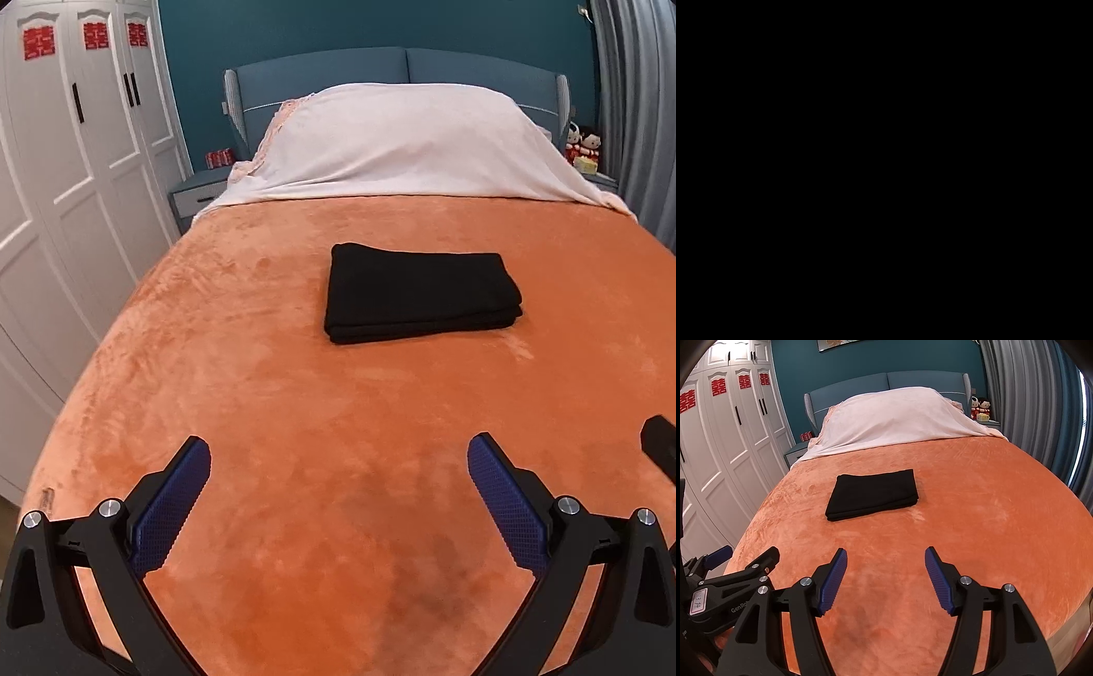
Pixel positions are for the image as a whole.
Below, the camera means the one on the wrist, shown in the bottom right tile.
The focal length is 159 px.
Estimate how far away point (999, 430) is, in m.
1.373
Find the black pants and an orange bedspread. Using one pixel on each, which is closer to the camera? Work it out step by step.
Black pants: pixel (873, 494), depth ≈ 51.9 cm
Orange bedspread: pixel (964, 508), depth ≈ 45.5 cm
Comparison: 45.5 < 51.9
Closer to the camera: orange bedspread
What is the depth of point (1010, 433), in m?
1.206
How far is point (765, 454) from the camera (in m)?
1.267
